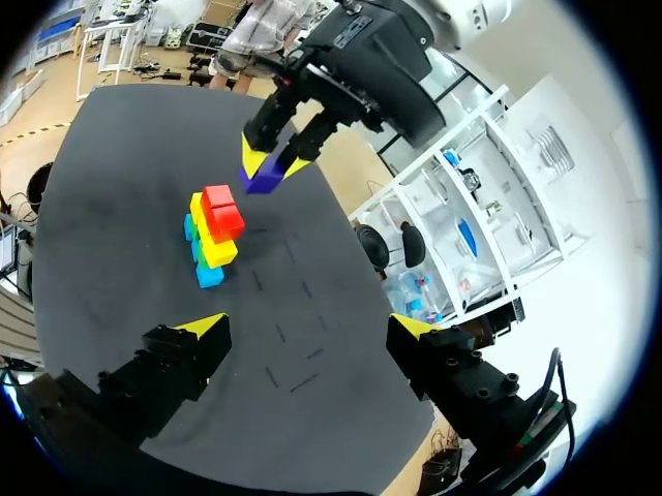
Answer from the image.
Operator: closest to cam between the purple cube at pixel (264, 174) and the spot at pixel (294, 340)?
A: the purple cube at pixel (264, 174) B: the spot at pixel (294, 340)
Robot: A
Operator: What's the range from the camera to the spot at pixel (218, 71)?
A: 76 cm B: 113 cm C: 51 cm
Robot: B
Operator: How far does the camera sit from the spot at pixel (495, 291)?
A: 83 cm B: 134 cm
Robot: B
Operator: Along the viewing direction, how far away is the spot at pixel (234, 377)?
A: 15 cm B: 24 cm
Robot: B
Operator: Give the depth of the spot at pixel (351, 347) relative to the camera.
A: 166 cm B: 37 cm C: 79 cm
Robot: B
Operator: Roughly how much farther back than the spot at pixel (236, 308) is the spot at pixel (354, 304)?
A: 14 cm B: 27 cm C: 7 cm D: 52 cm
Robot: A
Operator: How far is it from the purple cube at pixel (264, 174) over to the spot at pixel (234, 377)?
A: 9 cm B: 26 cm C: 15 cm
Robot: B
